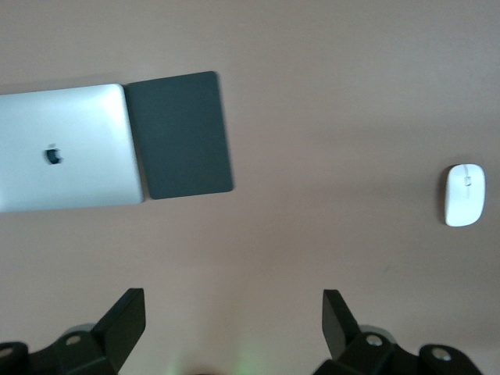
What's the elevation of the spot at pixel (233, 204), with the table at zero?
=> 0.0 cm.
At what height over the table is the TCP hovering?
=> 38.9 cm.
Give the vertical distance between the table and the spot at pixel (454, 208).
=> 2.1 cm.
